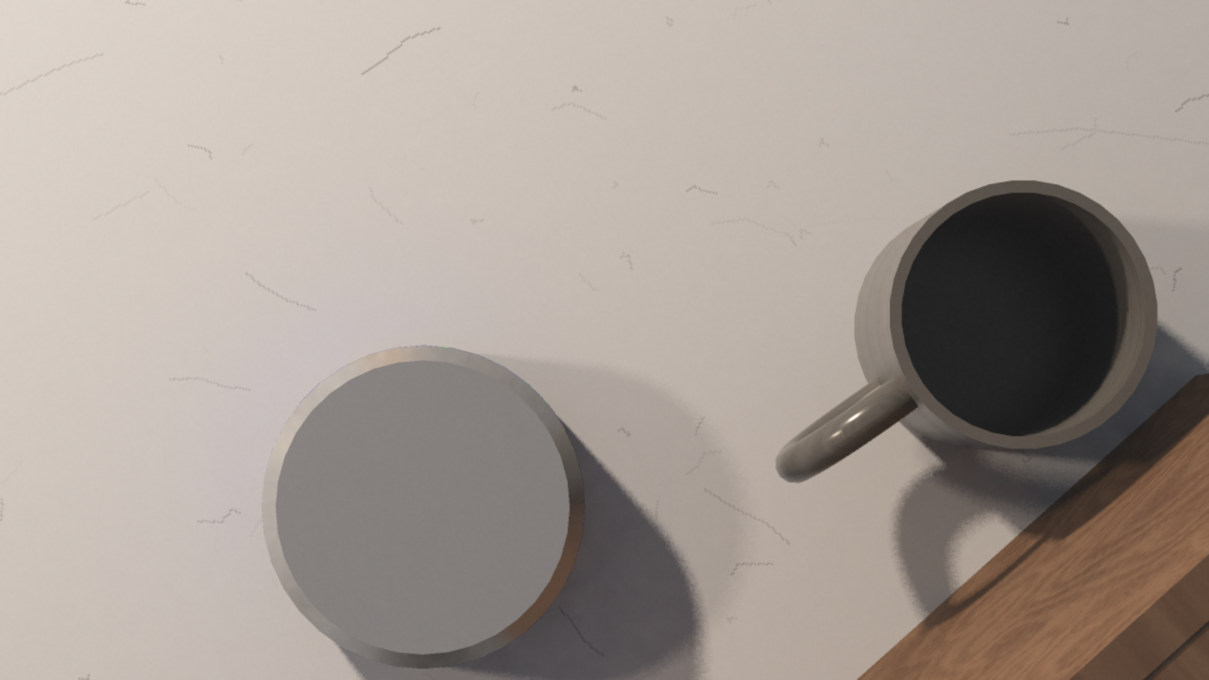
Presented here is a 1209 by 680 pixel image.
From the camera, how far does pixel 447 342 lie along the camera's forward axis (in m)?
0.884

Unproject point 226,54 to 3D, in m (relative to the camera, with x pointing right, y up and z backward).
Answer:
(-0.104, 0.078, -0.886)

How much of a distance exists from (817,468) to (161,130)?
0.209 m

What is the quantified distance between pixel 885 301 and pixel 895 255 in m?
0.017

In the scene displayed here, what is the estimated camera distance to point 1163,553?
2.248ft

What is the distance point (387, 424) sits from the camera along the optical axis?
848 millimetres

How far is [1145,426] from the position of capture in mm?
877

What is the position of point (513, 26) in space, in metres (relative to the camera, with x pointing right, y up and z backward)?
(-0.025, 0.086, -0.887)

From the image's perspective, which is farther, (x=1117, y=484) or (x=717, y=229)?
(x=717, y=229)

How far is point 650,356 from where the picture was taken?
885 millimetres

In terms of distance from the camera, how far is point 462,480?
0.848m

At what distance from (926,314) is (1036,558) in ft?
0.298

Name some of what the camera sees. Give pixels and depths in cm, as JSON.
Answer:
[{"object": "can", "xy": [423, 506], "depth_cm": 84.8}]

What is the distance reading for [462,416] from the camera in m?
0.849

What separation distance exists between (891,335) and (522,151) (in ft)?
0.460

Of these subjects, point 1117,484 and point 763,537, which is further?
point 763,537

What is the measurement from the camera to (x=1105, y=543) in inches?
29.78
